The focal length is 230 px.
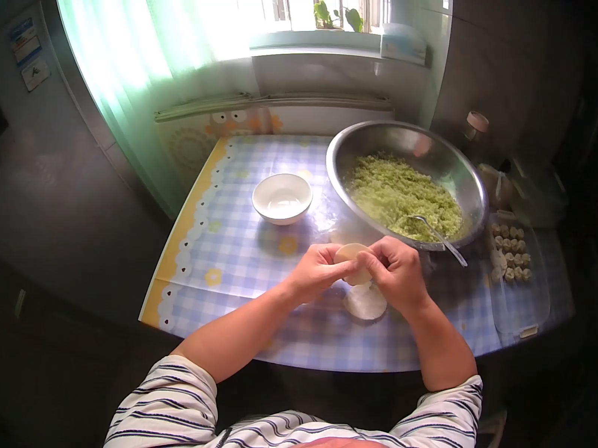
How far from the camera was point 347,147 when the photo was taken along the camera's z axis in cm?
47.7

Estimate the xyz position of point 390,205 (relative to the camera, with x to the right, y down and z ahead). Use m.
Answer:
(0.192, -0.037, 0.451)

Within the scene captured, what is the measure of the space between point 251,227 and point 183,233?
153 millimetres

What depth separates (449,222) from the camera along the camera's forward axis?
41.1 centimetres

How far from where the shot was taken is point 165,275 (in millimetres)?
391

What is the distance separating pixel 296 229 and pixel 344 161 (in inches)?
7.15

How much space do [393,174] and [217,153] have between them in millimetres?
472

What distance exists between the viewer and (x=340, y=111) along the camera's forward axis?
0.576 m

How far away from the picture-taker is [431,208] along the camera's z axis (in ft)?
1.441

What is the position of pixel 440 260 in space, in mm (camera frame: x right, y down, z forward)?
(283, 73, 390)

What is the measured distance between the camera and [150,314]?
0.345 metres

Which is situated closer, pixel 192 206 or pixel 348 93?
pixel 192 206

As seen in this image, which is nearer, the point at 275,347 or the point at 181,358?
the point at 181,358

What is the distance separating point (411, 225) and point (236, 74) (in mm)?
613

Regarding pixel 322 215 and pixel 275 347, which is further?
pixel 322 215

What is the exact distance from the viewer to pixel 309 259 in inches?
12.73

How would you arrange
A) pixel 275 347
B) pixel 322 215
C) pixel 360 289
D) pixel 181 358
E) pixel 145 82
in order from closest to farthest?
pixel 181 358 → pixel 275 347 → pixel 360 289 → pixel 322 215 → pixel 145 82

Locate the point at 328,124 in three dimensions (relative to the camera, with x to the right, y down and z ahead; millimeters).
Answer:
(87, -279, 598)

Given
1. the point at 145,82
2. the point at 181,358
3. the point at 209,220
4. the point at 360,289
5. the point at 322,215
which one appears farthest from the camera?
the point at 145,82

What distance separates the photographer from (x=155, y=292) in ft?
1.220

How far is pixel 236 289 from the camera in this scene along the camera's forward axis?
37.9 cm

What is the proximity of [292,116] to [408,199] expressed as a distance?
1.245 ft

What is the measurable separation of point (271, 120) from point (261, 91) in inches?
3.83
